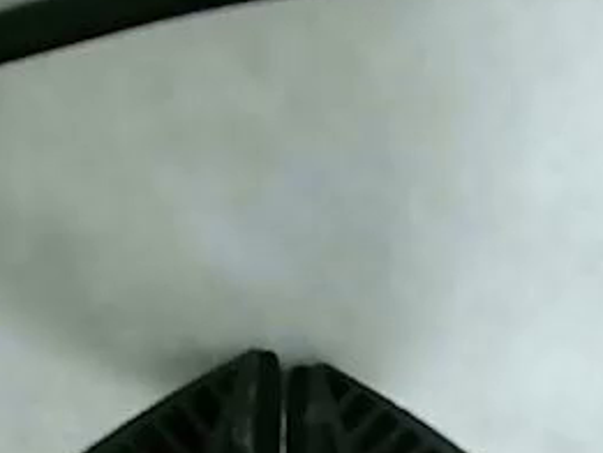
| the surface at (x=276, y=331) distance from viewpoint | 12cm |
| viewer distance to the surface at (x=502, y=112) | 11cm |
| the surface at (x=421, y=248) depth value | 11cm |
